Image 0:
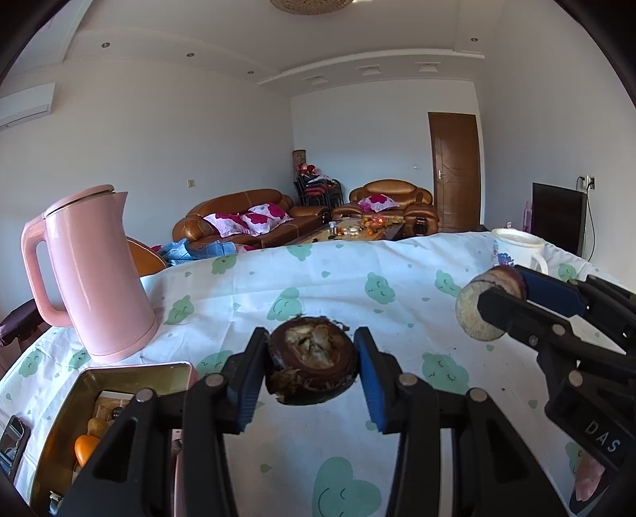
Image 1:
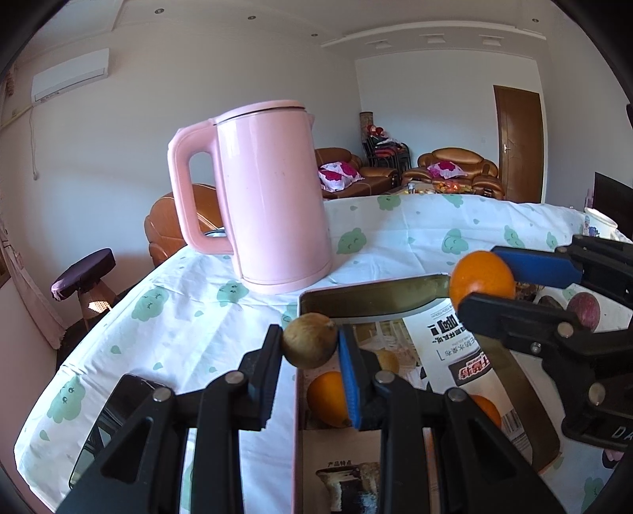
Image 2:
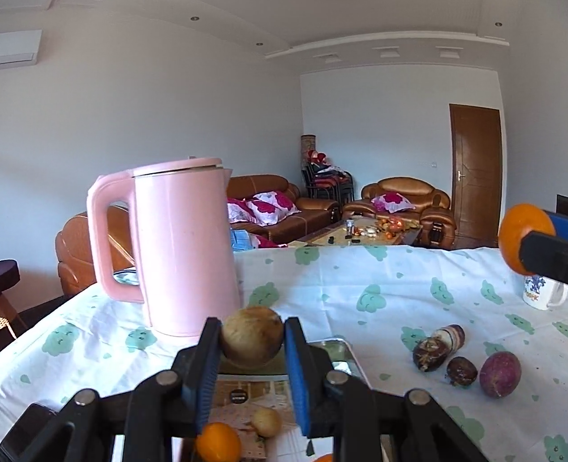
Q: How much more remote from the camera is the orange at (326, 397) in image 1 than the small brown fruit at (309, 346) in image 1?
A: The difference in camera distance, the orange at (326, 397) in image 1 minus the small brown fruit at (309, 346) in image 1, is 0.031 meters.
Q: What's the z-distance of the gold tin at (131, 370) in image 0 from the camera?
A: The gold tin at (131, 370) in image 0 is at a depth of 0.172 meters.
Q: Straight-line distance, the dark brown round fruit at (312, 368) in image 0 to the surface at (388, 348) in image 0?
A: Going straight from the dark brown round fruit at (312, 368) in image 0 to the surface at (388, 348) in image 0 covers 0.182 meters.
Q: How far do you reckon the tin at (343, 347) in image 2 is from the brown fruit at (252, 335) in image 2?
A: The direct distance between the tin at (343, 347) in image 2 and the brown fruit at (252, 335) in image 2 works out to 0.182 meters.
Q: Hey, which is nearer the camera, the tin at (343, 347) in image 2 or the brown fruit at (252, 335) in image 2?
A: Weighing the tin at (343, 347) in image 2 against the brown fruit at (252, 335) in image 2 for camera distance, the nearer is the brown fruit.
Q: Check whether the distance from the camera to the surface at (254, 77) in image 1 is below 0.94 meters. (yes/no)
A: No
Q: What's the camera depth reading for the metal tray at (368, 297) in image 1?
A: The metal tray at (368, 297) in image 1 has a depth from the camera of 0.222 meters.
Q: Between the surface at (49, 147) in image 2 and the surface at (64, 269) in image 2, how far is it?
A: As the crow flies, the surface at (64, 269) in image 2 to the surface at (49, 147) in image 2 is 1.020 meters.
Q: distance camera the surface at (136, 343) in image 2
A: The z-distance from the camera to the surface at (136, 343) in image 2 is 0.298 meters.
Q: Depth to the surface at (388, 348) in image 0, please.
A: The z-distance from the camera to the surface at (388, 348) in image 0 is 0.246 meters.
